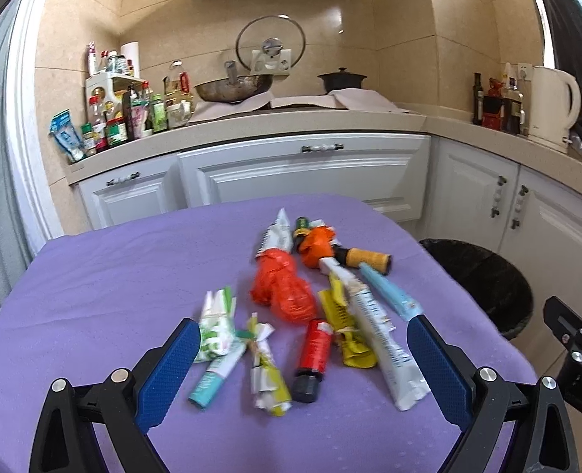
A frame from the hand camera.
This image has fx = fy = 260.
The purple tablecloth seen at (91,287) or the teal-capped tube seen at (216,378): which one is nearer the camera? The teal-capped tube
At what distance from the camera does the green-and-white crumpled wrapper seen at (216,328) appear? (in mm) 202 mm
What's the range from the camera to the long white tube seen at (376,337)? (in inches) 7.0 in
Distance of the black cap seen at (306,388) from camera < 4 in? Nope
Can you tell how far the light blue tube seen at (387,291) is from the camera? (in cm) 24.4 cm
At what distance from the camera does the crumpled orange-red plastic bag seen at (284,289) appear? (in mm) 224 mm
